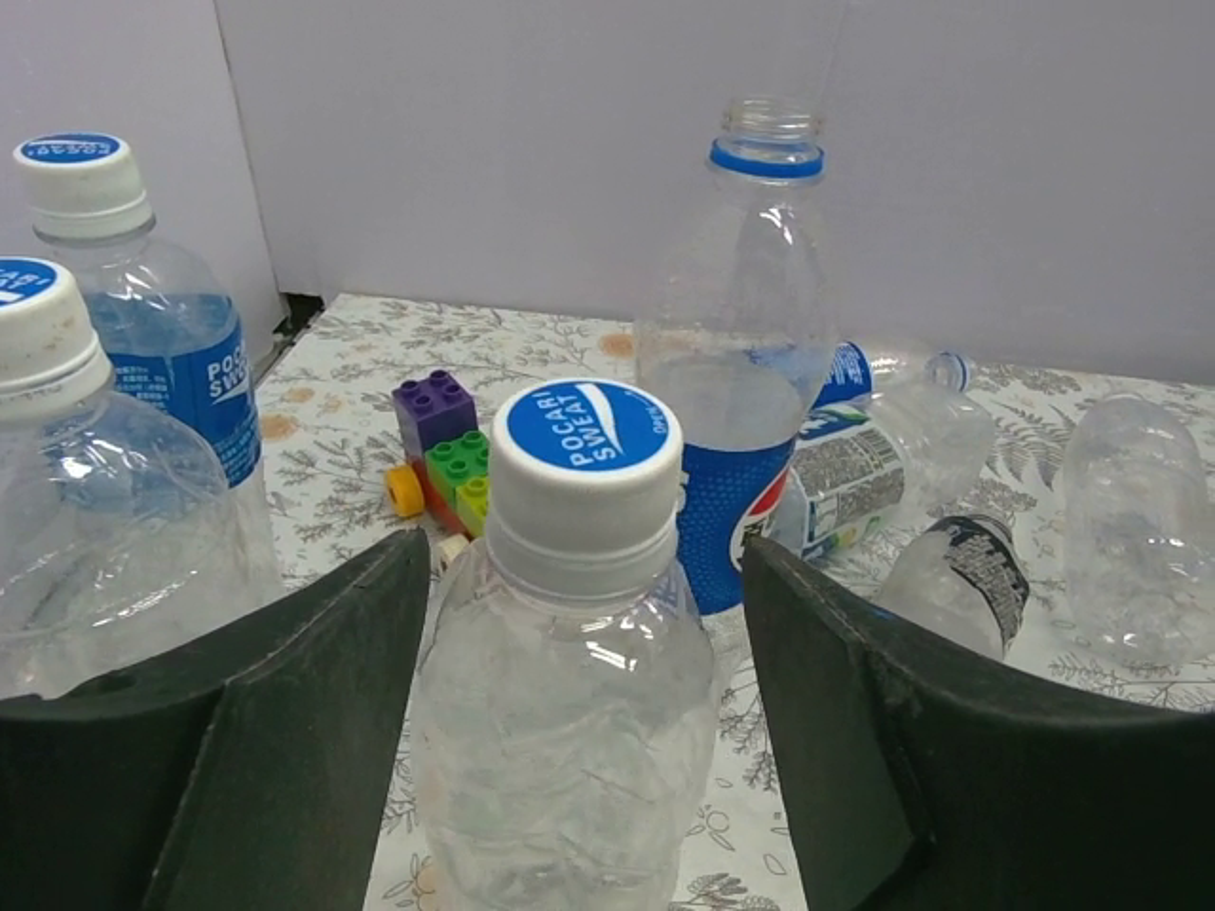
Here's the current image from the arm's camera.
toward the cap seen at column 583, row 450, the camera-relative depth direction for the bottle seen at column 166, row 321: closer
The side of the image the cap seen at column 583, row 450 must move toward to reach the bottle is the left.
